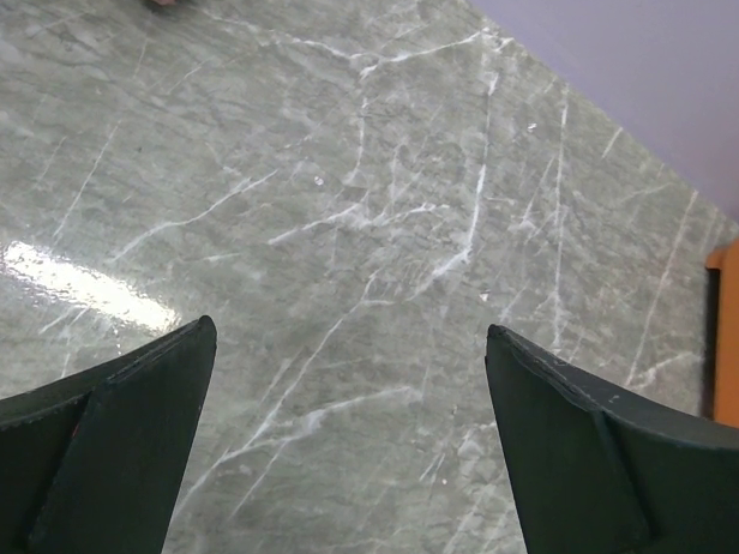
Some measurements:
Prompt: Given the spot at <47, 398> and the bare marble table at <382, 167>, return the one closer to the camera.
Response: That would be the spot at <47, 398>.

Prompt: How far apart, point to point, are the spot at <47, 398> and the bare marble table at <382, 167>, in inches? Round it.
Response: Looks like 13 in.

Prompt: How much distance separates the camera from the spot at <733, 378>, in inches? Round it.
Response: Roughly 20 in.

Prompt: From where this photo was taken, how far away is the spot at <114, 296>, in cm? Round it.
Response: It's about 29 cm away.

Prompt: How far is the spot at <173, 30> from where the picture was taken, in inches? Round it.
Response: About 13 in.

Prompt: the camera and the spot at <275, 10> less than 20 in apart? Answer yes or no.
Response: yes

